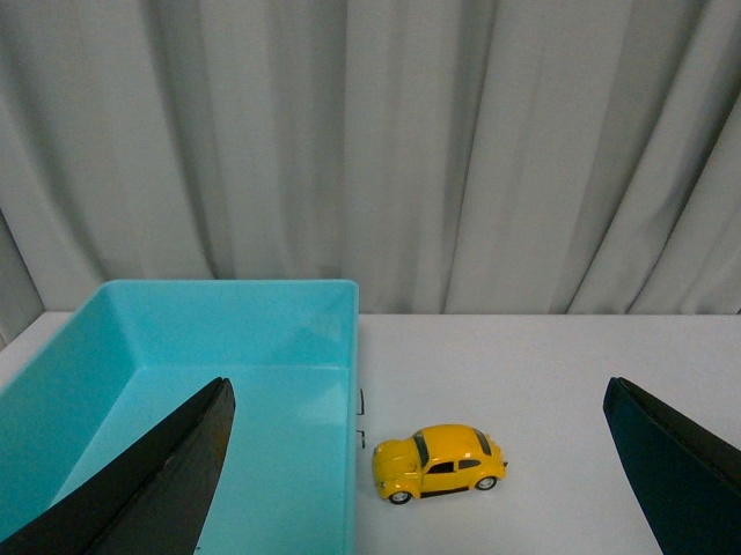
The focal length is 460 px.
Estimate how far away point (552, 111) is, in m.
0.42
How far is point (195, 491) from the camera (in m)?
0.08
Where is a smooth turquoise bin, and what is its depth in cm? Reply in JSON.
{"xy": [145, 343], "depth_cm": 46.6}
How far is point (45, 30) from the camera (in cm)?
39.7
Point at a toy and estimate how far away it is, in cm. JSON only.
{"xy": [448, 457], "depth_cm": 34.5}
